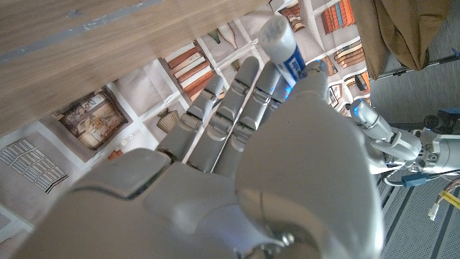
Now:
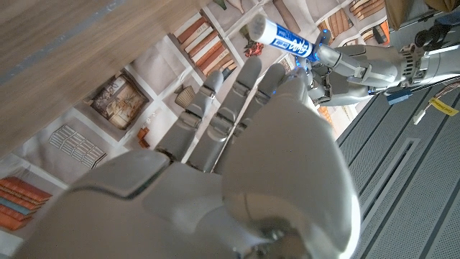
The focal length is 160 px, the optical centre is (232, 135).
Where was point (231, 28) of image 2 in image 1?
[223, 60]
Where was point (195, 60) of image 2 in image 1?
[184, 86]
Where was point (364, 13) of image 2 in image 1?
[347, 62]
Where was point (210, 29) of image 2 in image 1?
[203, 59]
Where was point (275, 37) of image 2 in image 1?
moved
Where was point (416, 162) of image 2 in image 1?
[399, 206]
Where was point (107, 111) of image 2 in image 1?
[78, 128]
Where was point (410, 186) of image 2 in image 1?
[395, 232]
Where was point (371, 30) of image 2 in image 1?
[353, 78]
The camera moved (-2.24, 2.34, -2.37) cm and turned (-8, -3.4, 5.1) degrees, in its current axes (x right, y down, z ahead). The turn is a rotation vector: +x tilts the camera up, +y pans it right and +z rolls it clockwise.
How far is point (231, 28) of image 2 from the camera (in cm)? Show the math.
In image 1: (223, 60)
Lens distortion: small, but non-square pixels can throw off triangulation
Depth ≈ 59.0 cm
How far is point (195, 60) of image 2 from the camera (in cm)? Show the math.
In image 1: (184, 86)
Lens distortion: small, but non-square pixels can throw off triangulation
Depth ≈ 55.9 cm
